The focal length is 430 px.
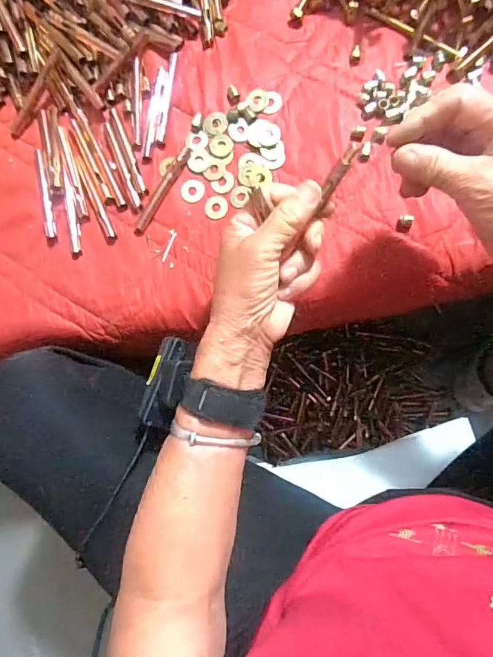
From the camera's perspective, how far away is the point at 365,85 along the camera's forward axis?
39.2 centimetres

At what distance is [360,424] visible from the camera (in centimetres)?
71.7

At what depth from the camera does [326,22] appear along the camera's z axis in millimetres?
413

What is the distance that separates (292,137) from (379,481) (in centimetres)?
36.7

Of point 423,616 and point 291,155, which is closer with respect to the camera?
point 423,616

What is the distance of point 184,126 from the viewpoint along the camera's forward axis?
40.8cm

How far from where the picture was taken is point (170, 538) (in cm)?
28.6

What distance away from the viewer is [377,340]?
745mm

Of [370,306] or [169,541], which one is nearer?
[169,541]

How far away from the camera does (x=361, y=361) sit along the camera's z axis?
2.387ft

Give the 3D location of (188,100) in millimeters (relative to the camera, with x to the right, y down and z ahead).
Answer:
(-55, -217, 408)

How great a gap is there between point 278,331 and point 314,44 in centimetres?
29.2

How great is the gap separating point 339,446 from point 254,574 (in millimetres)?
346

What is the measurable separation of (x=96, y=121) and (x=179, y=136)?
0.268 feet

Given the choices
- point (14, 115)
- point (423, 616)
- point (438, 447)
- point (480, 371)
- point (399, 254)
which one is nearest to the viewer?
point (423, 616)

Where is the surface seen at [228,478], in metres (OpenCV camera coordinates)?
(-0.013, 0.109, 0.310)

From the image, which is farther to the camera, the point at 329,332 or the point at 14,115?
the point at 329,332

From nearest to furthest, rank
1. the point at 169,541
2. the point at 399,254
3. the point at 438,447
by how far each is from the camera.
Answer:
the point at 169,541 → the point at 399,254 → the point at 438,447

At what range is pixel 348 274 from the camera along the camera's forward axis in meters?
0.38

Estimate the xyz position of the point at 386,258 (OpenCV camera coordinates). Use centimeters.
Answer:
(12.5, -6.2, 38.3)

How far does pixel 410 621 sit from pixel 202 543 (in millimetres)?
136

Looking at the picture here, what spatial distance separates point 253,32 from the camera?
41.4 centimetres

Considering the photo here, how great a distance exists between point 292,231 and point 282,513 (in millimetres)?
302
